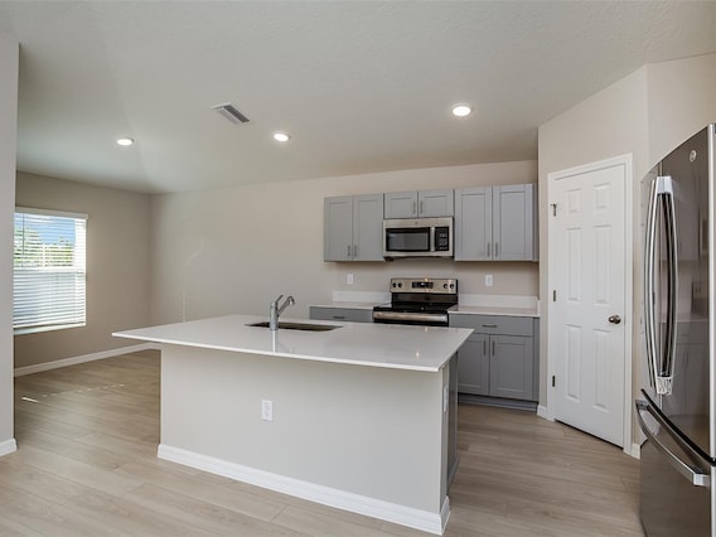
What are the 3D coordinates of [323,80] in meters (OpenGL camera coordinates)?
(-0.23, 1.26, -2.77)

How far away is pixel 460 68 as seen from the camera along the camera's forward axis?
2.59 m

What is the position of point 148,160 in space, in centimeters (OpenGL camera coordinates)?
(-234, 120, -462)

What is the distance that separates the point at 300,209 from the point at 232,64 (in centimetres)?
286

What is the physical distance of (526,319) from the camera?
3635 millimetres

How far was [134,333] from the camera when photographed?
7.74 ft

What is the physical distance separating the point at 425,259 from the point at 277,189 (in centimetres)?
225

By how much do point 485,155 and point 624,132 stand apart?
1.53 m

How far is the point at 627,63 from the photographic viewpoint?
8.33 ft

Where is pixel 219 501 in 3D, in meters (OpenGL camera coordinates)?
(-0.73, -1.23, -2.19)

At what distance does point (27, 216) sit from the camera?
491 cm

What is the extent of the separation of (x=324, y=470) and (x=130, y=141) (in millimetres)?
3537

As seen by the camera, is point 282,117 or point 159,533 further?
point 282,117

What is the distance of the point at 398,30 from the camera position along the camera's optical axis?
223cm

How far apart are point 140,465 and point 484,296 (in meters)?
3.40

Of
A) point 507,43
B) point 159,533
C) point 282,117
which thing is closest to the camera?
point 159,533

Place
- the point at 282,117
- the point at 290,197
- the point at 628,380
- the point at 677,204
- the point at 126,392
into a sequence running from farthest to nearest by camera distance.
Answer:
the point at 290,197
the point at 126,392
the point at 282,117
the point at 628,380
the point at 677,204

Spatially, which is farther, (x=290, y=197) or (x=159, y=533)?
(x=290, y=197)

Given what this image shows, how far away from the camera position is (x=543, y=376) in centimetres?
351

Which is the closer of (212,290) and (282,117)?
(282,117)

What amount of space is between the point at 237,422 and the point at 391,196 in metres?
2.86

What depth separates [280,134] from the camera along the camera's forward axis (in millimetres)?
3774

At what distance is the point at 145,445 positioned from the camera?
2890 mm
